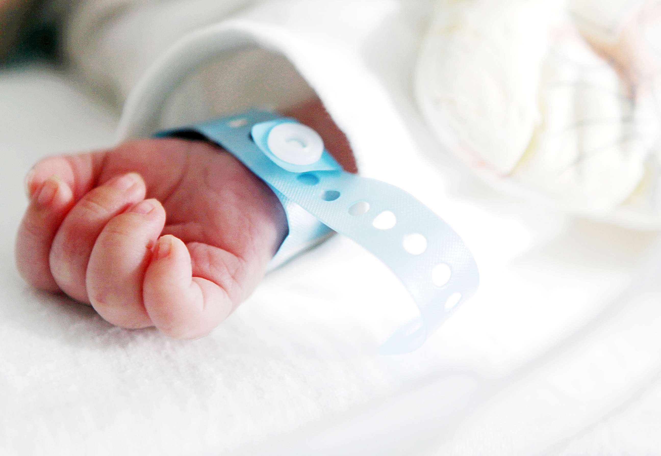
Operator: How much distance separates the camera from the plastic wristband @ (352, 215)?
Robot: Around 12.5 centimeters.
